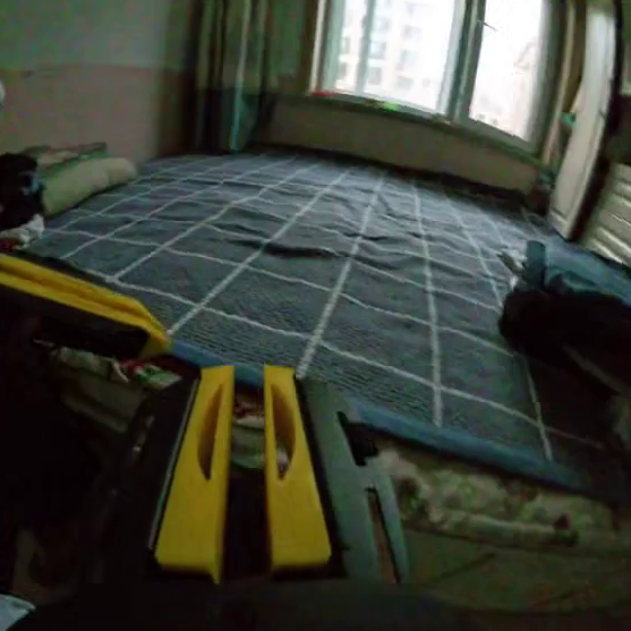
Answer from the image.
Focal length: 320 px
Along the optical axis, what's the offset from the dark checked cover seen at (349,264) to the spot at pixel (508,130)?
About 1.33 m.
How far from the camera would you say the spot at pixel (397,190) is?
1.75 m or so.
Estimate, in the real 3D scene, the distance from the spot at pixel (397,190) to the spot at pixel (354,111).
Somewhere around 0.95 m.
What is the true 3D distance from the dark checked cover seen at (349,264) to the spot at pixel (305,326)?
Approximately 0.32 m.
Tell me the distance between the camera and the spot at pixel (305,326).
0.54 m or so.
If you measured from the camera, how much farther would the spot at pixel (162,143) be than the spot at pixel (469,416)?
by 1.50 m
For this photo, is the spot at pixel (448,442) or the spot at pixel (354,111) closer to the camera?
The spot at pixel (448,442), it seems.
